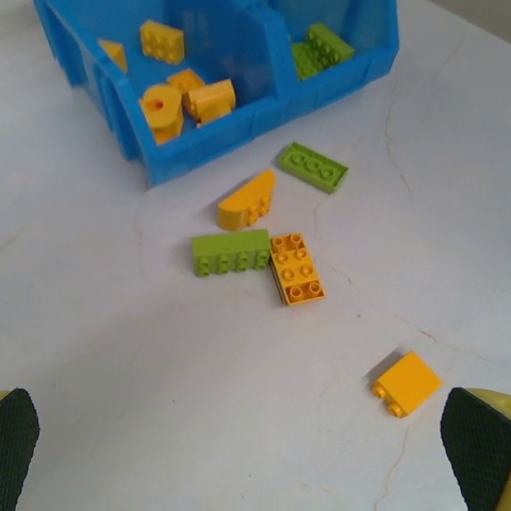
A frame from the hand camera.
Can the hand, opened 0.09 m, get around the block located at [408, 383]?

yes

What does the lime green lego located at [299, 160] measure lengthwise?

Somewhere around 0.065 m.

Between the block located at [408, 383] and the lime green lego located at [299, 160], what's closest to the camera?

The block is closer.

